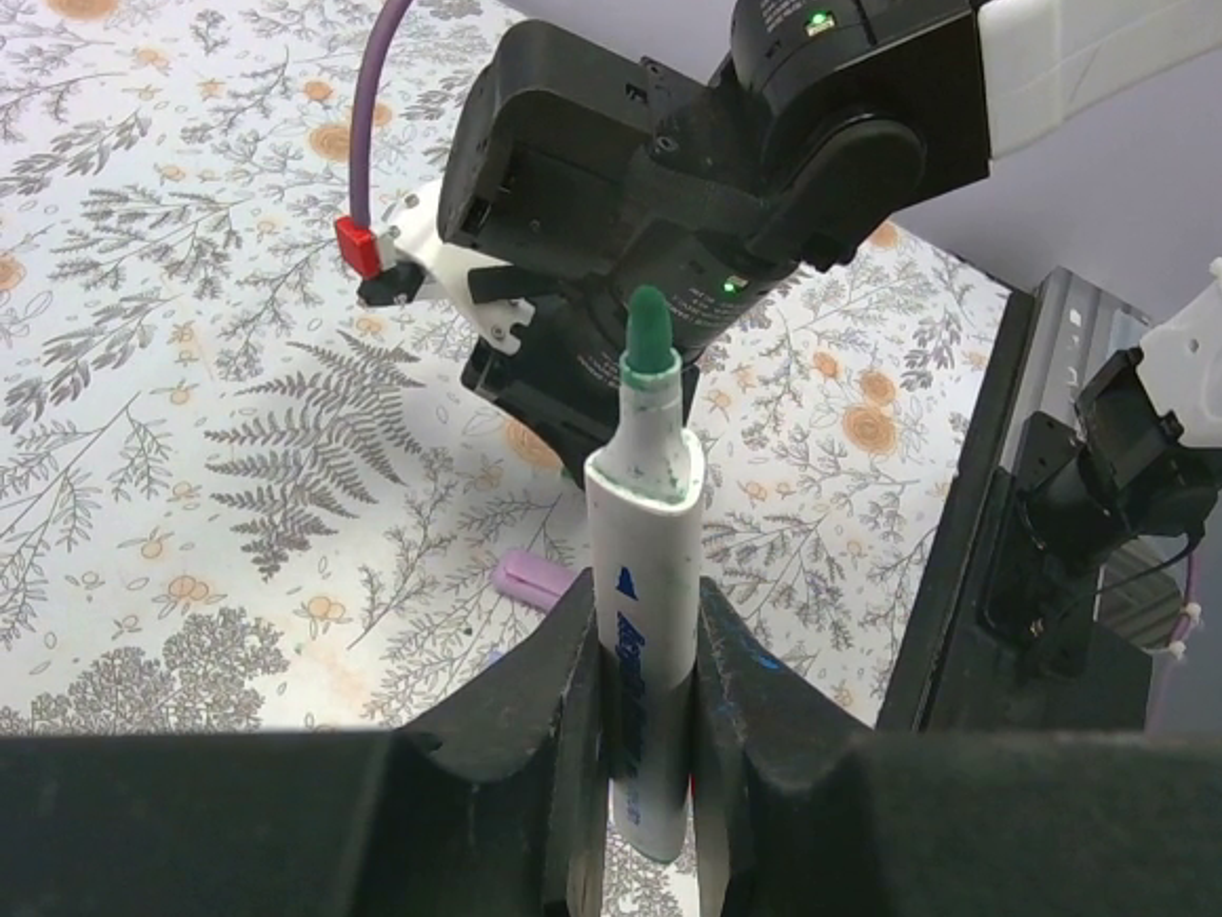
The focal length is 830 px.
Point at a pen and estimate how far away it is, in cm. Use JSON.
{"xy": [643, 481], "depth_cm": 8.5}
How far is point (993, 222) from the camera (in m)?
0.708
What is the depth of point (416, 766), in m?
0.038
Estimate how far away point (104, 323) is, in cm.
43.1
